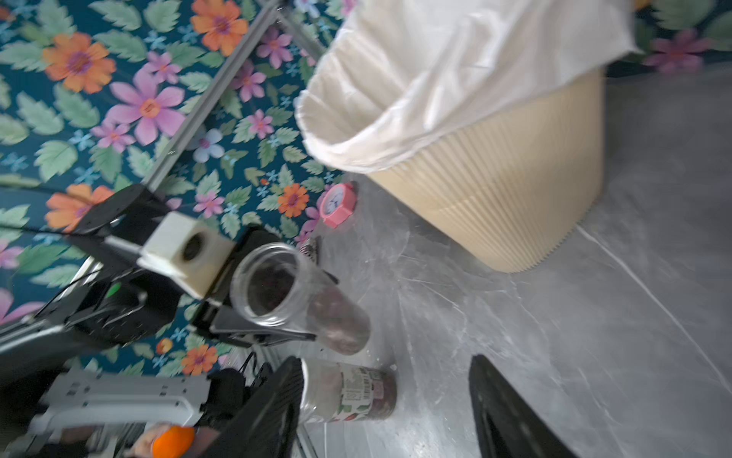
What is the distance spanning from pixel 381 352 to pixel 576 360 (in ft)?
0.907

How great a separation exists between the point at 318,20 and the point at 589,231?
740mm

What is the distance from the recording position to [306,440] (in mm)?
462

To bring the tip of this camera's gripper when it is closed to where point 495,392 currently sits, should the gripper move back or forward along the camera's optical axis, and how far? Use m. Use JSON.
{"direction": "back", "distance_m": 0.021}

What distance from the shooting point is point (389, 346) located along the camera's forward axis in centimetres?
44.3

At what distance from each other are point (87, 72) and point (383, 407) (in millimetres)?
819

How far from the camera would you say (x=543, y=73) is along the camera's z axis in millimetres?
150

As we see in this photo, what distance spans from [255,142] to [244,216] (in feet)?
0.661

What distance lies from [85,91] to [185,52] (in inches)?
8.10

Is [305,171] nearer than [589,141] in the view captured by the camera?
No

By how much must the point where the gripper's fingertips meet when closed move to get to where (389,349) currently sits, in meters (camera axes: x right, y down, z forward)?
(0.020, 0.151, 0.344)

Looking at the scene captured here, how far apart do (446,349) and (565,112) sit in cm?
31.5

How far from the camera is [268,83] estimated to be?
2.344 feet

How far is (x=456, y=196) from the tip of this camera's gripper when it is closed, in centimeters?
15.7

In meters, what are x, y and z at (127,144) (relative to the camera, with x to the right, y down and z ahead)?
(-0.566, -0.166, 0.576)

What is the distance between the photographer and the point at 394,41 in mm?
333

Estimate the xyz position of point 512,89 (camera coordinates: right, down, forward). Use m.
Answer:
(0.078, -0.072, 0.150)

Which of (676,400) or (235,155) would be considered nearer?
(676,400)

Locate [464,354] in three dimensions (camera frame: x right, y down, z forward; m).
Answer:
(0.121, 0.171, 0.358)

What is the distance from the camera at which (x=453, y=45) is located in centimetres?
13.2

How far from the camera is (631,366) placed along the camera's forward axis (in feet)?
0.833

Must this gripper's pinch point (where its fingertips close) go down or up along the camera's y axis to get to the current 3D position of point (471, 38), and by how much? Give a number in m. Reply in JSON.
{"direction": "up", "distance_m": 0.139}

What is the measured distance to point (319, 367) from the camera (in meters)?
0.311

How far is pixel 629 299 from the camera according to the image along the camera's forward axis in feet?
0.909

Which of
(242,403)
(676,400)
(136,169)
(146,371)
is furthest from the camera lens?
(146,371)

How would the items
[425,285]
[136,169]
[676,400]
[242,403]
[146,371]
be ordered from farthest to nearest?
[146,371] > [136,169] > [242,403] > [425,285] > [676,400]

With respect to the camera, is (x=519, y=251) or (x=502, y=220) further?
(x=519, y=251)
